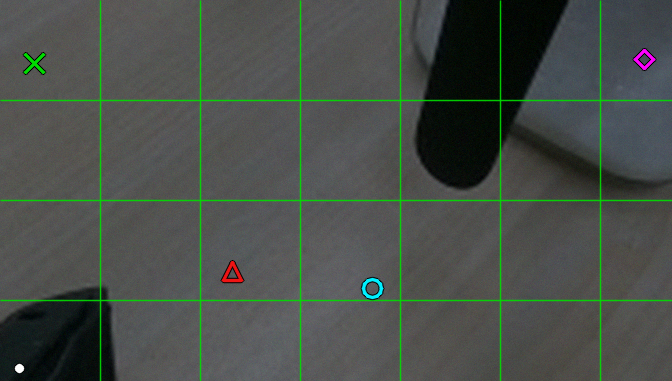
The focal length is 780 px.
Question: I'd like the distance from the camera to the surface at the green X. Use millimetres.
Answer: ~178 mm.

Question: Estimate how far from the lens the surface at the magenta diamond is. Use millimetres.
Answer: ~146 mm.

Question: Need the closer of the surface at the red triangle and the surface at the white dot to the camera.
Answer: The surface at the white dot.

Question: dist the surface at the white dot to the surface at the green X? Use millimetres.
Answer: ~120 mm.

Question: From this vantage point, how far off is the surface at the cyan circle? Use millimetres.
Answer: ~151 mm.

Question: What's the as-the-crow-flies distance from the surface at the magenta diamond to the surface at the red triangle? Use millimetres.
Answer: ~87 mm.

